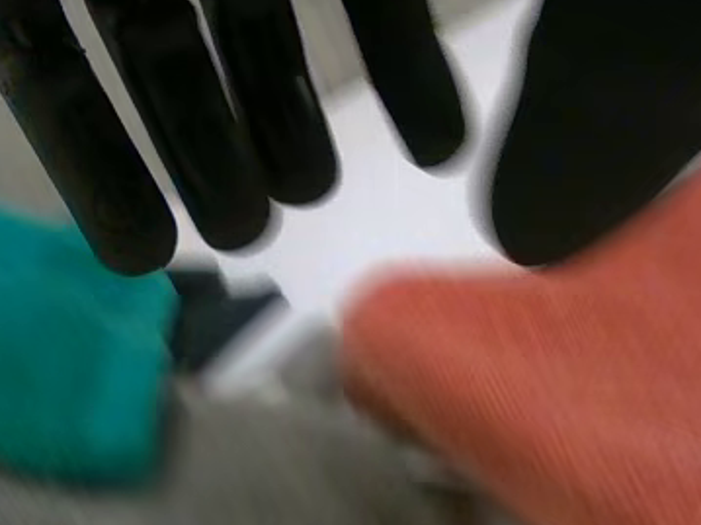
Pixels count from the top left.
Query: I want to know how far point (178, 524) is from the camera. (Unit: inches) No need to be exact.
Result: I'd say 8 inches.
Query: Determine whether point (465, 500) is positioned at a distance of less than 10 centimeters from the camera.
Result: No
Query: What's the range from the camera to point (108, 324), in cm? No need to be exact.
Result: That's 27 centimeters.
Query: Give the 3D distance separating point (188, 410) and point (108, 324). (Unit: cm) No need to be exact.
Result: 4 centimeters
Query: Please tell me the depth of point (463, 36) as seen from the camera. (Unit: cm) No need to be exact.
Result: Point (463, 36) sits about 74 centimeters away.
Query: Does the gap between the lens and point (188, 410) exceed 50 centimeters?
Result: No
